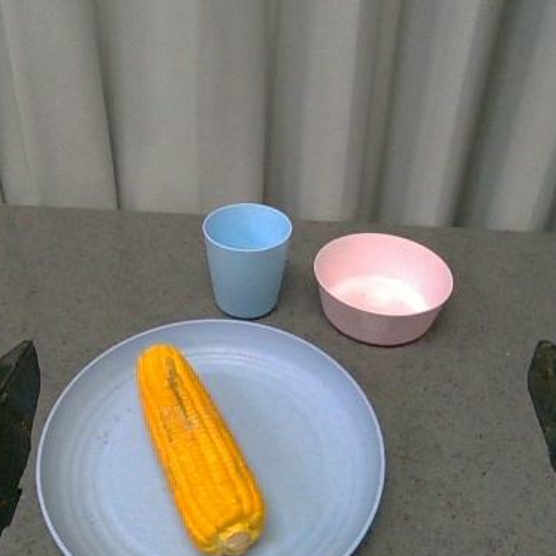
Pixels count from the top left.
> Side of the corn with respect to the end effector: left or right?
left
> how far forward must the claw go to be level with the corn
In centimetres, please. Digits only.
13.9
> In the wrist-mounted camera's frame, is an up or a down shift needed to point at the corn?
down
